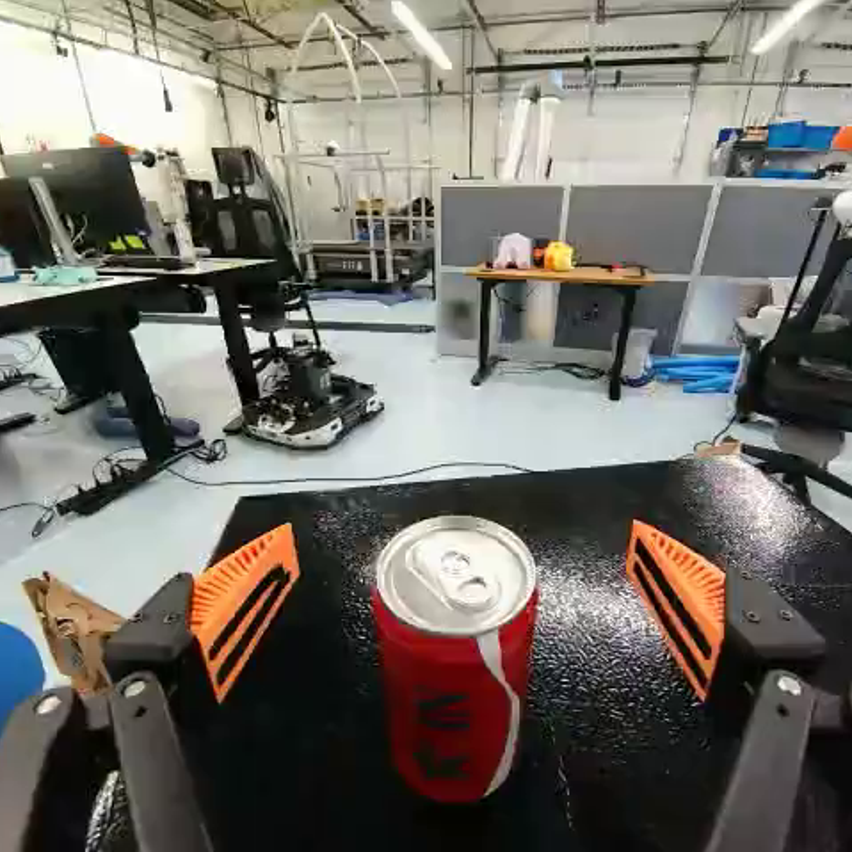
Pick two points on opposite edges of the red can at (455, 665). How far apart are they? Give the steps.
True size ~ 11.6 cm
Endpoints: (455, 516), (455, 803)
Size in the image = 803 - 516 = 287 px
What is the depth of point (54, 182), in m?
1.532
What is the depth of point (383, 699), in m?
0.210
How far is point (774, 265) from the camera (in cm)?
257.1
